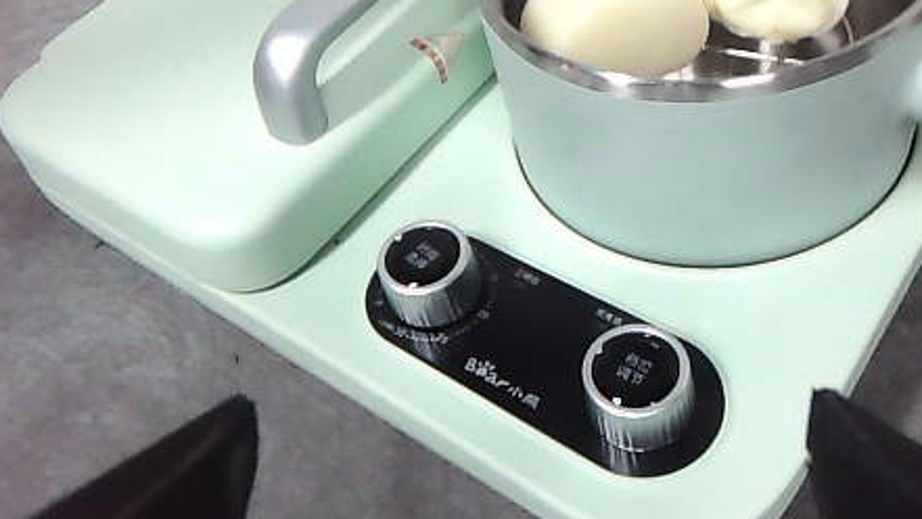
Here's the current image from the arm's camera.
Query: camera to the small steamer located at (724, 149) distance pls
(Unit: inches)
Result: 11.0 inches
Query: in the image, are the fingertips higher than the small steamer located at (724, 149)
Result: No
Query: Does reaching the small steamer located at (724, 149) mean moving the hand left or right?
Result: Right
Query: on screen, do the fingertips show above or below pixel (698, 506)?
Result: Above
